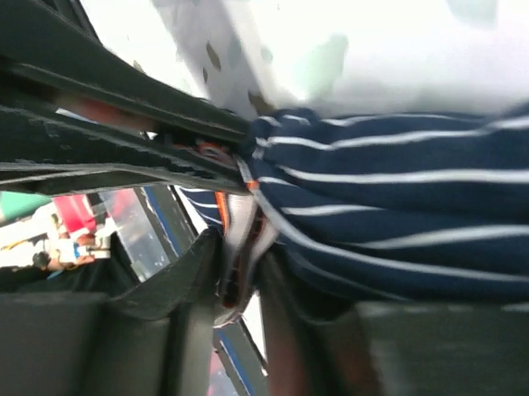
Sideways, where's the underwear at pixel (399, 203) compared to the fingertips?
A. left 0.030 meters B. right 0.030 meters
B.
